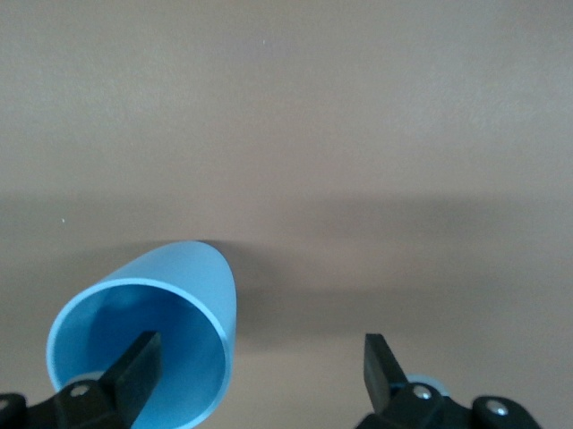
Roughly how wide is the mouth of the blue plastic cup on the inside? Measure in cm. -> ~7.3cm
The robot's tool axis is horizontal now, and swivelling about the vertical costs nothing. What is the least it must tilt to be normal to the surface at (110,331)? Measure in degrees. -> ~1 deg
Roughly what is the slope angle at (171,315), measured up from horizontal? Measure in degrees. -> ~77 deg
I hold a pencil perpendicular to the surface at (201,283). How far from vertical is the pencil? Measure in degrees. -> ~84 deg
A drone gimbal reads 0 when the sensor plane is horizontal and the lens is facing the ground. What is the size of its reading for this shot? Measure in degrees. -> ~11 deg
